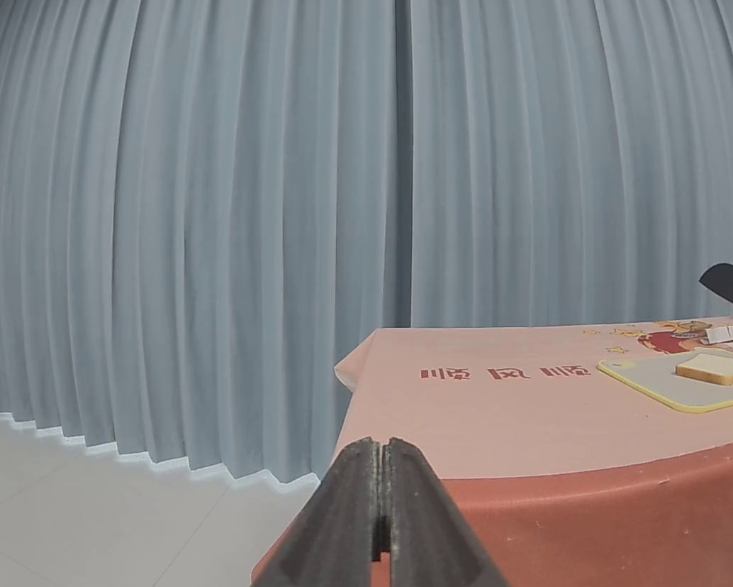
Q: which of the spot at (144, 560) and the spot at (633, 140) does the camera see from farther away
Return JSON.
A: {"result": "spot at (633, 140)"}
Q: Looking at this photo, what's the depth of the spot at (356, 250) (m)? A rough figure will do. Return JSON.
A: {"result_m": 1.3}
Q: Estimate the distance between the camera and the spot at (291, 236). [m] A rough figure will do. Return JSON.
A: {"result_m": 1.3}
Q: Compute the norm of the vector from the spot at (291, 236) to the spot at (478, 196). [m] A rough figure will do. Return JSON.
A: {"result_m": 0.7}
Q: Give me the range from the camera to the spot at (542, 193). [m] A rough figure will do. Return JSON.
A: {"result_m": 1.2}
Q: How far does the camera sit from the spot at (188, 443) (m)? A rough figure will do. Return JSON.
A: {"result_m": 1.4}
